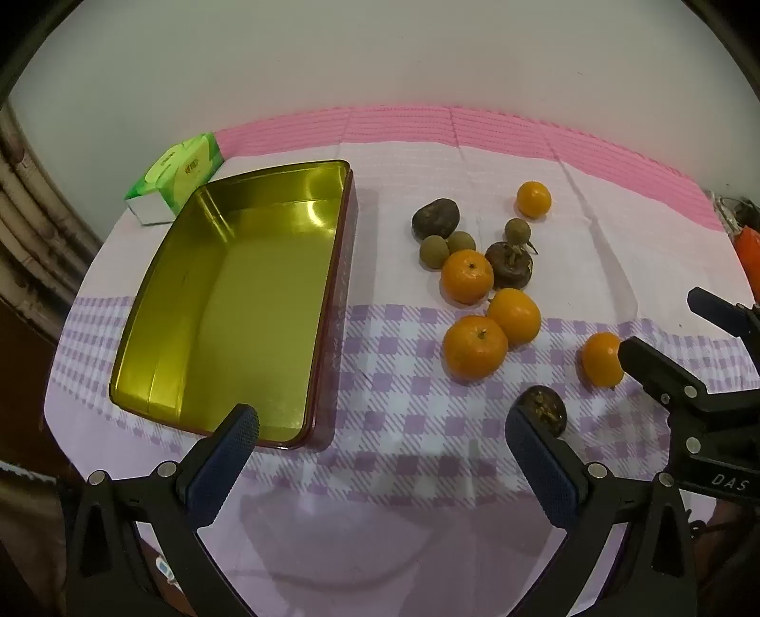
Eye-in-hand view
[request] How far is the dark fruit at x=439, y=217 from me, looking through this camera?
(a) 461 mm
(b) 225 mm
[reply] (b) 225 mm
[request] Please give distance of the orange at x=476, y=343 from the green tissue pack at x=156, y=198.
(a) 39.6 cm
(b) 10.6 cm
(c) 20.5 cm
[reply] (a) 39.6 cm
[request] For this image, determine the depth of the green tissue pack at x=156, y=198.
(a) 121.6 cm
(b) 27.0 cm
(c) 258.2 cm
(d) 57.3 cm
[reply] (b) 27.0 cm
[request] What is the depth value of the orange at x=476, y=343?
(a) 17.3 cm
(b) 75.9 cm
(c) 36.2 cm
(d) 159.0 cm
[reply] (a) 17.3 cm
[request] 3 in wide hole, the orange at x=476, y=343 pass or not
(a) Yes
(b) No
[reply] (a) Yes
